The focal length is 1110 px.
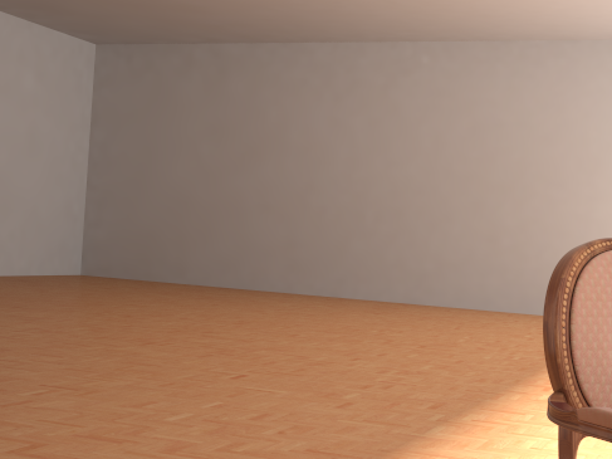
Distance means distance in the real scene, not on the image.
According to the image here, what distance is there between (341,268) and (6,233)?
5224mm

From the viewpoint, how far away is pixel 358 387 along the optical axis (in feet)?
22.4

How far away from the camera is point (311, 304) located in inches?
592

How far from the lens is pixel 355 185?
1742 cm

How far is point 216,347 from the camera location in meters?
8.60

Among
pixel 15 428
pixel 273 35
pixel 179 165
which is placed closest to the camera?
pixel 15 428

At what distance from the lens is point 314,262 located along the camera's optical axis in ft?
57.8

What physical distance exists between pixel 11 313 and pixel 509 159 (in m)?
8.68

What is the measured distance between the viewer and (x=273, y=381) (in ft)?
22.4

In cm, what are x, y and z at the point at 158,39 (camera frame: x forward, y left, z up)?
(1829, 243, 313)

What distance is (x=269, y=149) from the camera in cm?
1794

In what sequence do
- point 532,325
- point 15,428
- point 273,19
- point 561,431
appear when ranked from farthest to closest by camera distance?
point 273,19 → point 532,325 → point 15,428 → point 561,431

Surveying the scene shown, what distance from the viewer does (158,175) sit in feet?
61.2

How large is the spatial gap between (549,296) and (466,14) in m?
13.2

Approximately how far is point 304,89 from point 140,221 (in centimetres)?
362

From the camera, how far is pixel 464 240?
16.8 metres

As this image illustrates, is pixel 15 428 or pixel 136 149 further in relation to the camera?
pixel 136 149

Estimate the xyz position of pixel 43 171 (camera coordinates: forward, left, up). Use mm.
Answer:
(17898, 4262, 938)

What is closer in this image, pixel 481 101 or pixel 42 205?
pixel 481 101

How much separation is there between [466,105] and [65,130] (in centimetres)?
661

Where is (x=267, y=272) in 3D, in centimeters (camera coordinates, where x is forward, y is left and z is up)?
(1790, 63, -69)

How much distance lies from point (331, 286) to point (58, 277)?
14.4ft

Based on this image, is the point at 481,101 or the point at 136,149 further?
the point at 136,149
